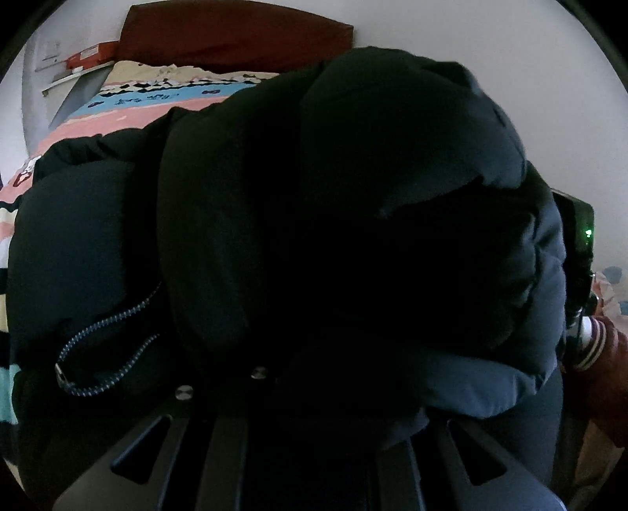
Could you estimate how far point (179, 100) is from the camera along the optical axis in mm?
573

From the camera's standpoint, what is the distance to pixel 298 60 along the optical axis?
3.571ft

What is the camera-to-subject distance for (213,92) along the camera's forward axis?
696 mm

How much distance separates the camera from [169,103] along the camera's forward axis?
0.540 meters

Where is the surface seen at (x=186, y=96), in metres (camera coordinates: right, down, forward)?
(-0.453, -0.613, 0.628)

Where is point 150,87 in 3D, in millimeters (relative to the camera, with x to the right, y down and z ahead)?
(-701, -776, 651)

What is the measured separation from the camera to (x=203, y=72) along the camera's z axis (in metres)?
0.867

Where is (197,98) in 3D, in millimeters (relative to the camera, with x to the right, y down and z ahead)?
(-389, -571, 611)

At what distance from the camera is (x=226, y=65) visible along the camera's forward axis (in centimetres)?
94.8

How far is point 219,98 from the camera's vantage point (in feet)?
2.039

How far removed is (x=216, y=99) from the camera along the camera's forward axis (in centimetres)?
61.2

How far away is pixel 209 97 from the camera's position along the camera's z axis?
63.4 centimetres
